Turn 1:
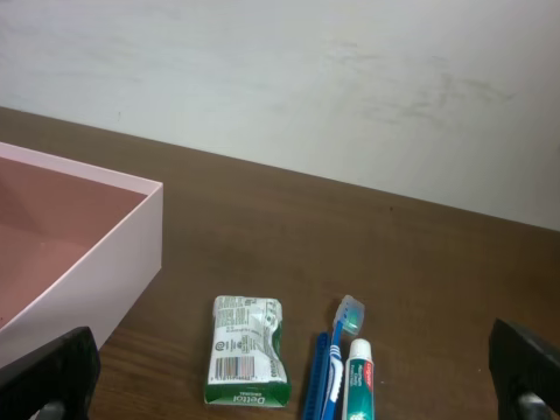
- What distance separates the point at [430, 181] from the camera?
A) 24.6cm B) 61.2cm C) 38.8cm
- B
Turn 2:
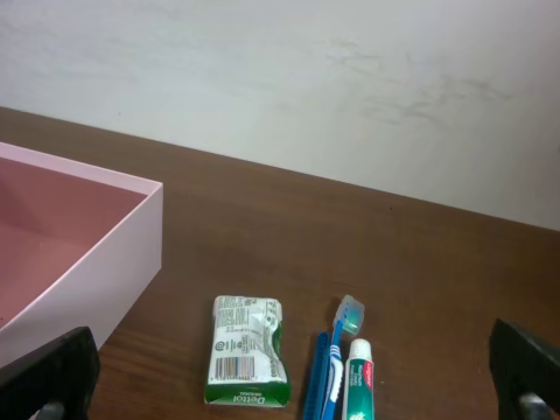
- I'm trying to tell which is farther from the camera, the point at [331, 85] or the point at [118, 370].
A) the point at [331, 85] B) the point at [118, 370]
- A
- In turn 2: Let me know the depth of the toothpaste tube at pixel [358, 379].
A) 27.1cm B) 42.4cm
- A
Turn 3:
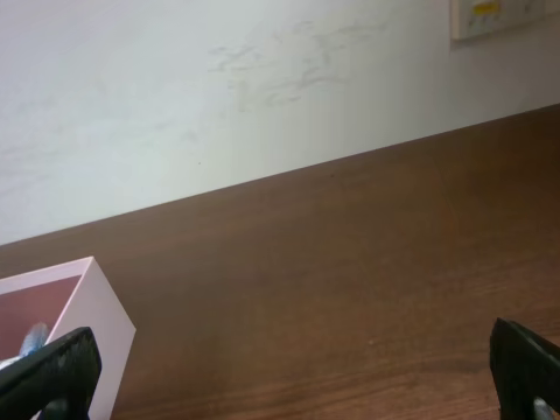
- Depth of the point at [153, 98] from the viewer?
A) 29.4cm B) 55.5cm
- B
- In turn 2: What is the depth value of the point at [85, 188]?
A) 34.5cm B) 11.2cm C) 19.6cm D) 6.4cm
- A
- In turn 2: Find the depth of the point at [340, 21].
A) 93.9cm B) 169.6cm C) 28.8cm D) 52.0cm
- D
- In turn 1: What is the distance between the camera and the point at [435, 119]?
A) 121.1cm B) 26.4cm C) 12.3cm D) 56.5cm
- D
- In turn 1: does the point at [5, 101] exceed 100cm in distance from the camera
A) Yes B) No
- B
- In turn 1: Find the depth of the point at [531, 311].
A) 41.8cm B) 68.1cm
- A
